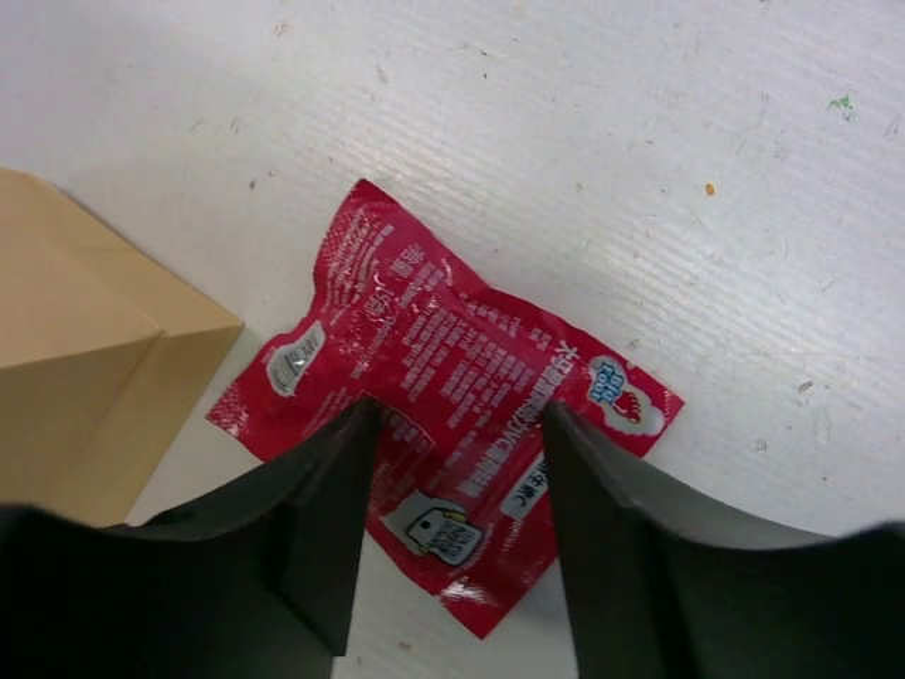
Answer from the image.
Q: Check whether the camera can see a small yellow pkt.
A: No
Q: how far is the hand from the red pkt @ [439, 354] at the finger tips
(Unit: mm) A rough figure will do.
A: Roughly 19 millimeters
